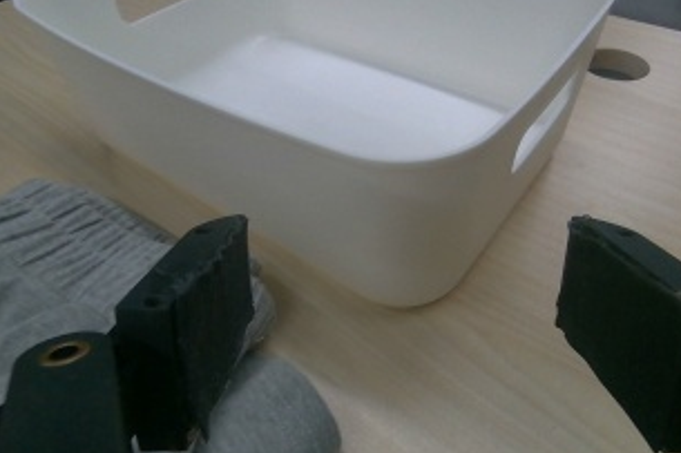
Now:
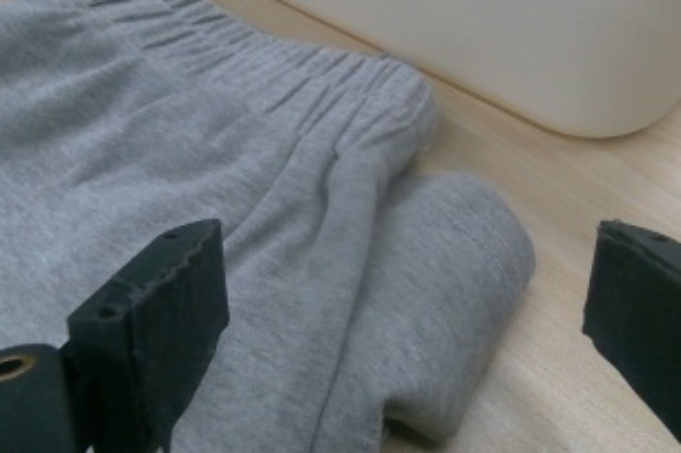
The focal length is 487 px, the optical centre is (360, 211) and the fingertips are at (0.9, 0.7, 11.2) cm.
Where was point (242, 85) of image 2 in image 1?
[105, 297]
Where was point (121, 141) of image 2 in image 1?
out of view
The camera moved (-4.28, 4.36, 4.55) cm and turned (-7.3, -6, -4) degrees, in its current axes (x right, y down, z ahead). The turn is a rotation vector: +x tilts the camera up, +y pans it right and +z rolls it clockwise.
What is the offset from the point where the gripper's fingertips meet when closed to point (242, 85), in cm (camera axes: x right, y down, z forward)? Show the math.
Same point in image 1: (105, 297)
Lens distortion: small
With the camera's turn undone = (105, 297) rotated by (7.3, 6, 4) degrees = (166, 216)
Disparity in y = 216 − 85 = 131 px
Pixels from centre = 216 − 211 = 5 px
Depth = (focal length × move down − pixels from centre × move ahead) ÷ disparity = (487 × 4.36 − 5 × 4.55) ÷ 131 = (2123.32 − 22.75) ÷ 131 = 2100.57 ÷ 131 = 16.0 cm
Right of the camera = (x − centre x) × depth ÷ focal length = (242 − 360) × 16.0 ÷ 487 = -3.9 cm
Down from the camera = (y − centre y) × depth ÷ focal length = (85 − 211) × 16.0 ÷ 487 = -4.1 cm
Offset = (right, down, depth) − fingertips = (-3.9, -4.1, 16.0) − (0.9, 0.7, 11.2) = (-4.8, -4.8, 4.8) cm
If I closed now, would that point be between the fingertips? no
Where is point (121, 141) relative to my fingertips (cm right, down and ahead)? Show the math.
Same point in image 1: out of view, so can't triangulate
Estimated depth ≈ 15.5 cm
Right of the camera = (x − centre x) × depth ÷ focal length = (121 − 360) × 15.5 ÷ 487 = -7.6 cm
Down from the camera = (y − centre y) × depth ÷ focal length = (141 − 211) × 15.5 ÷ 487 = -2.2 cm
Offset = (right, down, depth) − fingertips = (-7.6, -2.2, 15.5) − (0.9, 0.7, 11.2) = (-8.5, -2.9, 4.3) cm
If I closed now, would that point be between the fingertips? no
